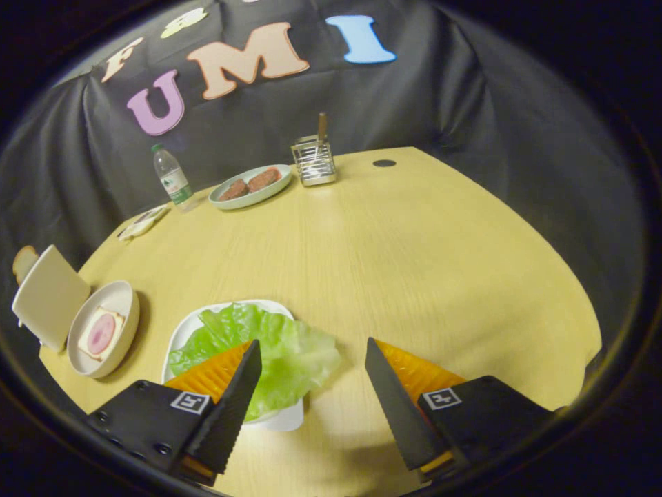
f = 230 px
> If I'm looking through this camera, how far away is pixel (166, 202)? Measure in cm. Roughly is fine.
About 83 centimetres.
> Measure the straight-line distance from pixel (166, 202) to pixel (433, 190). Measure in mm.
About 1063 millimetres.
